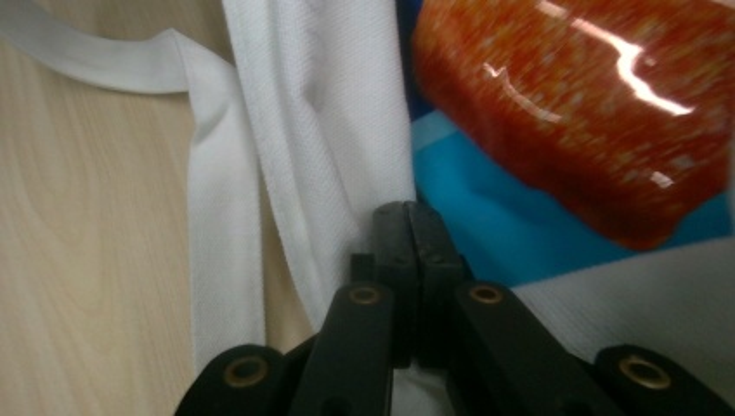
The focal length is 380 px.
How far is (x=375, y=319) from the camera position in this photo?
63mm

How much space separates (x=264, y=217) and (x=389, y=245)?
7.5 centimetres

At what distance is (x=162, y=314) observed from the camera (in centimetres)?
14.4

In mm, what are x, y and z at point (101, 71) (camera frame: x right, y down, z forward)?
(-117, -60, 164)

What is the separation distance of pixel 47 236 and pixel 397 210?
0.149m

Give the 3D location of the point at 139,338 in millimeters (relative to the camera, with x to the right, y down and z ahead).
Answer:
(-87, 50, 142)

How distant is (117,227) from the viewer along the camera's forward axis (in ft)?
0.502

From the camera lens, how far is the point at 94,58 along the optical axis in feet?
0.539

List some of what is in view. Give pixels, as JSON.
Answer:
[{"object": "packet", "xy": [564, 111]}]

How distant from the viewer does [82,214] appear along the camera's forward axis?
0.510 ft

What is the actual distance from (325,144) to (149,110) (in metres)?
0.106

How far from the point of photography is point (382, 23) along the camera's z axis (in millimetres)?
105

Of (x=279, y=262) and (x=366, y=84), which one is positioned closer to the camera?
(x=366, y=84)

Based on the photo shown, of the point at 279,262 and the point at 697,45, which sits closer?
the point at 697,45

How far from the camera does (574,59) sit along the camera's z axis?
0.082 metres

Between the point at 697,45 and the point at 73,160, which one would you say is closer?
the point at 697,45

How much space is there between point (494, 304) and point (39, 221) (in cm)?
18.3

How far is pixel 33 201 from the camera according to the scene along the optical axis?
15.8cm
